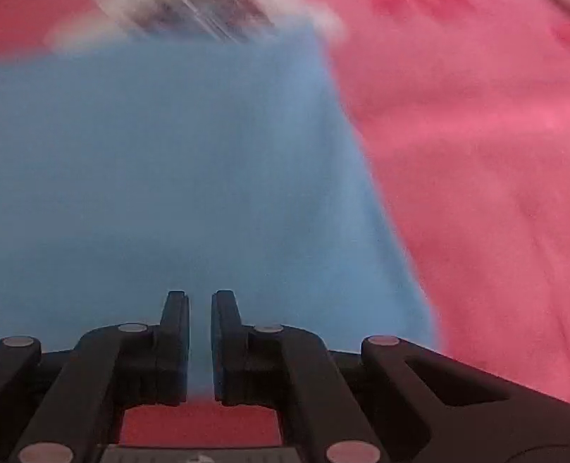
depth diff the spot at x=524, y=41 - the spot at x=559, y=282 (cm): 16.6
closer one (the spot at x=330, y=332, the spot at x=332, y=168): spot at x=330, y=332
shallower of the spot at x=239, y=110 and the spot at x=44, y=322: spot at x=44, y=322
estimated depth of the spot at x=456, y=88 (cm): 30.7
Euclidean the spot at x=524, y=41–the spot at x=44, y=322 (cm): 37.4
